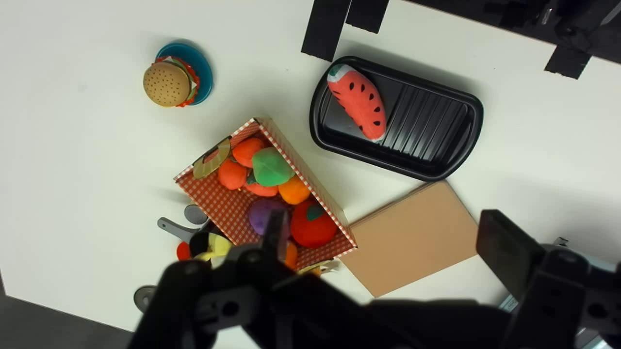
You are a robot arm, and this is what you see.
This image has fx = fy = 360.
direction to move the watermelon slice at (352, 88) to reach the toy burger at (177, 80), left or right: left
In the image, the black tray at (434, 114) is, relative to the toy burger at (177, 80), on the right.
